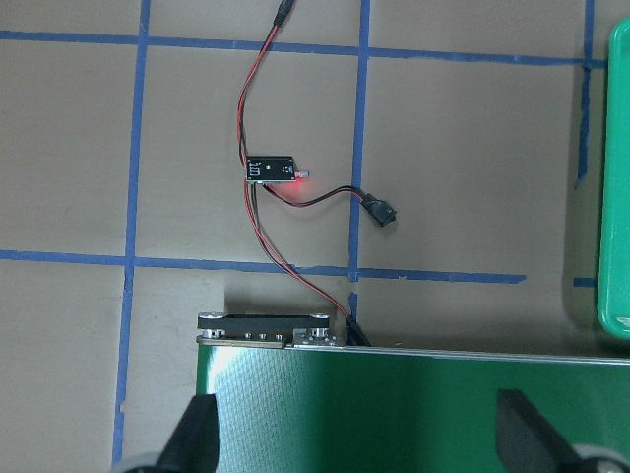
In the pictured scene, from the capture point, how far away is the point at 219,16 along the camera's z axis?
49.8 cm

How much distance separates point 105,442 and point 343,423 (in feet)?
0.867

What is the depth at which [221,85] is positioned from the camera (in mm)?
496

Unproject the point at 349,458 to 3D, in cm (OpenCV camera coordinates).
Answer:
(2.9, 19.8, 41.0)

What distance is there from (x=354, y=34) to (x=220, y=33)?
0.483ft

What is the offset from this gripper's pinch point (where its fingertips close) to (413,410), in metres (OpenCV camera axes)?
(0.074, 0.098, 0.252)

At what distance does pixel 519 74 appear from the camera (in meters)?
0.498

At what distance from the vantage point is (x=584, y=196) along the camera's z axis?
495 millimetres

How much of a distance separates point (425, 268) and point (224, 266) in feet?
0.709

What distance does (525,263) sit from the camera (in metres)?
0.493

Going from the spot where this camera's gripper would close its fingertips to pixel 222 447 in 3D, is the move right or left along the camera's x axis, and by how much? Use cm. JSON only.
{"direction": "left", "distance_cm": 9.8}

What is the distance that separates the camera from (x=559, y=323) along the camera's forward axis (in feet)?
1.610

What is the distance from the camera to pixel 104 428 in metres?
0.485

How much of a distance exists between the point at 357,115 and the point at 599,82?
26.8cm

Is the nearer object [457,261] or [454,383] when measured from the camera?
[454,383]

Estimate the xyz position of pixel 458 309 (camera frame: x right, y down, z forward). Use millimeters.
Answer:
(151, 77, 491)

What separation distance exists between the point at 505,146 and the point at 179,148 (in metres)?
0.353

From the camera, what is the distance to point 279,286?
19.31 inches

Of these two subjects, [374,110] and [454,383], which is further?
[374,110]

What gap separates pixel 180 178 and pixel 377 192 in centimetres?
21.3

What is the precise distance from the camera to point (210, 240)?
1.613ft

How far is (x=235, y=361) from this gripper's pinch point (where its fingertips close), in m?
0.273

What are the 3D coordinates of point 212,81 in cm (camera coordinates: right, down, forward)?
(-11.5, -17.1, 49.7)

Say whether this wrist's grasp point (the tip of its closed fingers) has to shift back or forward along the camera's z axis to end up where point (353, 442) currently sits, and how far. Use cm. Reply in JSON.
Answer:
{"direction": "forward", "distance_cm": 25.1}
